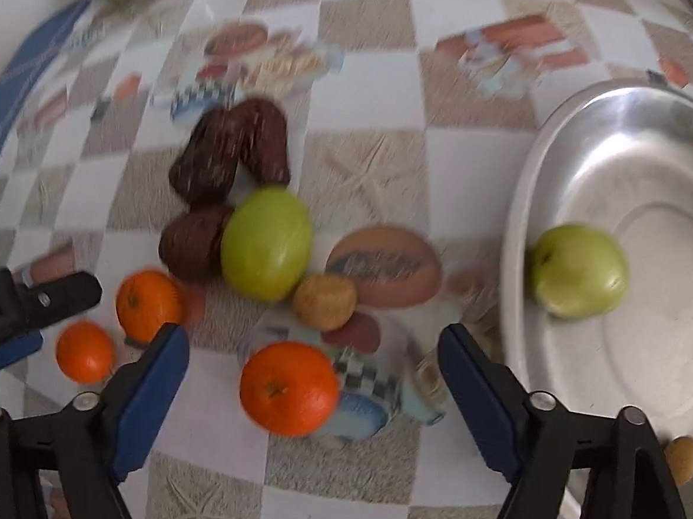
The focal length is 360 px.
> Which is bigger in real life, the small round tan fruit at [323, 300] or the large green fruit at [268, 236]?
The large green fruit
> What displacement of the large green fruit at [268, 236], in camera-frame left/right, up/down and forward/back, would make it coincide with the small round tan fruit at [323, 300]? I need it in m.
Right: 0.021 m; down: 0.024 m; back: 0.003 m
